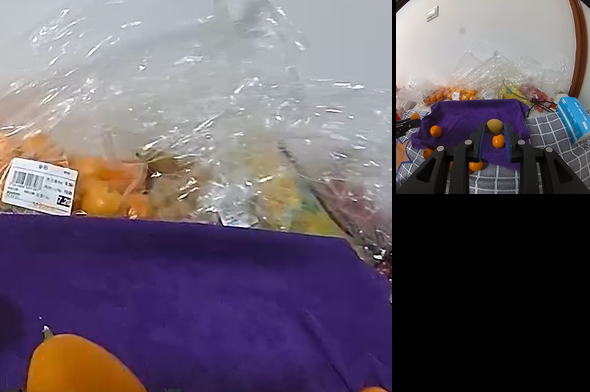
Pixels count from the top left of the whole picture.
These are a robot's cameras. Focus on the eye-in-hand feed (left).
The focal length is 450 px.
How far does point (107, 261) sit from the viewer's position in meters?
0.296

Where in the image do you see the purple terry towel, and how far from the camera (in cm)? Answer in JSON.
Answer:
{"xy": [171, 308], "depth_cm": 29.2}

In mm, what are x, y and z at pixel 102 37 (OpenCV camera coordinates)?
(-64, -123, 322)

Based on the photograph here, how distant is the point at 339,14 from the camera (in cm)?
43.8

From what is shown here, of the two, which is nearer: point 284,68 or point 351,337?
point 351,337

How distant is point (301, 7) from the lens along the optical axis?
0.423 meters

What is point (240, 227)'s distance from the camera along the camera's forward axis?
1.130 feet

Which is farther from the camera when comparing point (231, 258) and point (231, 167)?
point (231, 167)

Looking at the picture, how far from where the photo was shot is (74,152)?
1.139 ft

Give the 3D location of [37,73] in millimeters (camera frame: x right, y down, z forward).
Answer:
(-113, -96, 314)

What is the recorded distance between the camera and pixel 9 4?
33.0 cm

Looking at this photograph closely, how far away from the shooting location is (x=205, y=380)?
0.826ft

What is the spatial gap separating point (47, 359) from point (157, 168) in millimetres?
294

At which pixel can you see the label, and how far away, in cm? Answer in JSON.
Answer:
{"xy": [42, 186], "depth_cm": 31.9}

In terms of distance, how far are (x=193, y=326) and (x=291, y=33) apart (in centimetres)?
30.7

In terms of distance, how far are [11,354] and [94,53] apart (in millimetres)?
227

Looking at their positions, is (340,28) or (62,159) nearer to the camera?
(62,159)

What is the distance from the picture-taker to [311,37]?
444 mm

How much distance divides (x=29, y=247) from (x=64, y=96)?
0.128 meters
